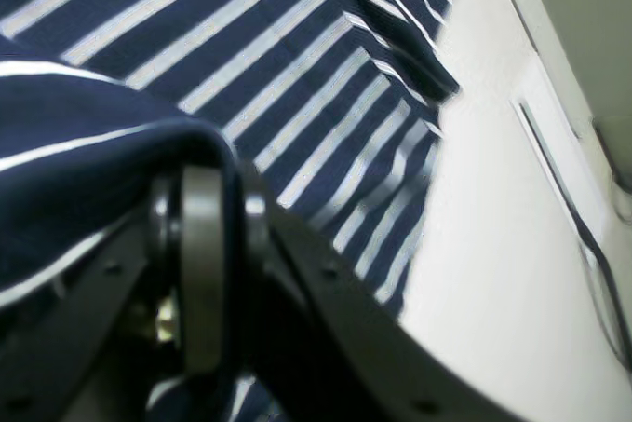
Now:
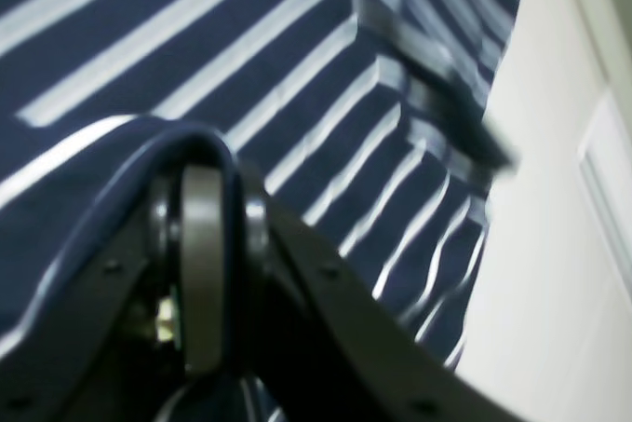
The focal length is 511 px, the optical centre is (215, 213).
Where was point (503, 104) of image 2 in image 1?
[446, 53]
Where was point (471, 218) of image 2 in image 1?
[432, 130]
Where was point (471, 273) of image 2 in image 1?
[429, 171]
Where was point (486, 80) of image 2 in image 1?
[430, 36]
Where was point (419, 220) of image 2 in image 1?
[388, 129]
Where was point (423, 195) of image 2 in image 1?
[388, 109]
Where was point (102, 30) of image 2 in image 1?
out of view
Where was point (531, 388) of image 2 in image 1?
[488, 278]
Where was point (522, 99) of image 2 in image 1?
[462, 50]
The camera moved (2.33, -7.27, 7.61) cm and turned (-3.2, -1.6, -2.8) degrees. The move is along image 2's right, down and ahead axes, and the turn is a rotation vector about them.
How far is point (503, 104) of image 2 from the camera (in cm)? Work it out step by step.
In image 1: (446, 53)
Lens distortion: small
With the camera's turn undone = (446, 53) rotated by (3.2, 1.6, 2.8) degrees = (477, 31)
Shift in y = 31 - 104 = -73 px
Pixels from centre = 31 - 213 = -182 px
Depth = (focal length * move down - pixels from centre * move ahead) / shift = (511 * (-7.27) - (-182) * 7.61) / (-73) = (-3714.97 - (-1385.02)) / (-73) = -2329.95 / (-73) = 31.9 cm
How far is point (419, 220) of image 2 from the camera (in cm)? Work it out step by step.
In image 1: (388, 129)
Lens distortion: small
With the camera's turn undone = (388, 129) rotated by (3.2, 1.6, 2.8) degrees = (411, 108)
Shift in y = 108 - 220 = -112 px
Pixels from centre = 108 - 213 = -105 px
Depth = (focal length * move down - pixels from centre * move ahead) / shift = (511 * (-7.27) - (-105) * 7.61) / (-112) = (-3714.97 - (-799.05)) / (-112) = -2915.92 / (-112) = 26.0 cm
